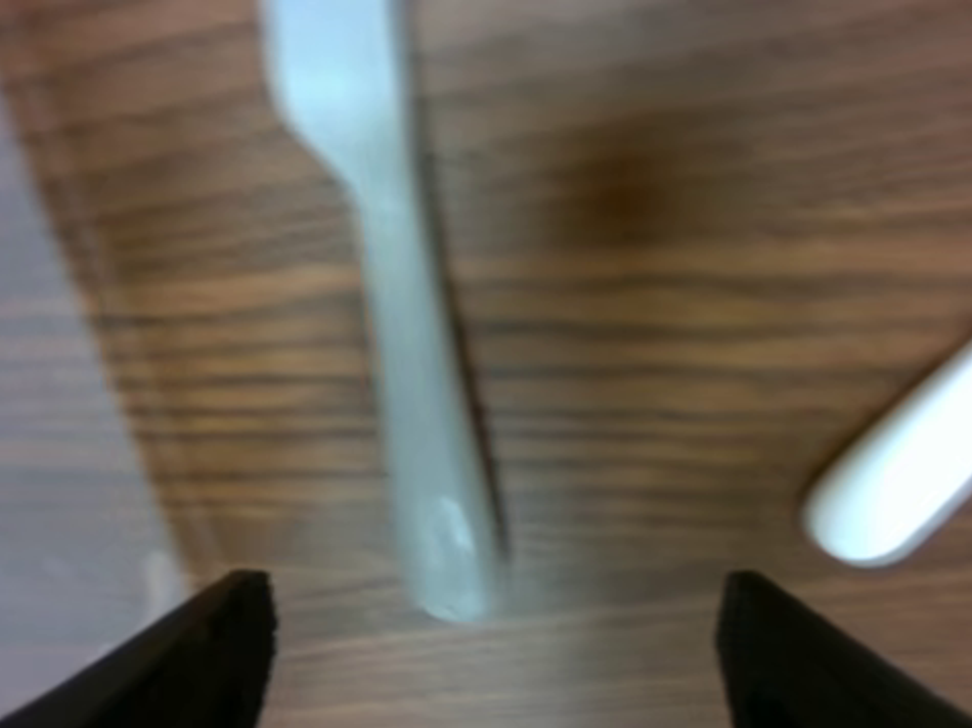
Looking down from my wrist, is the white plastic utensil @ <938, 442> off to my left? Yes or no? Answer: No
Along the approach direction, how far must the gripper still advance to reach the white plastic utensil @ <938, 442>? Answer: 1.6 inches
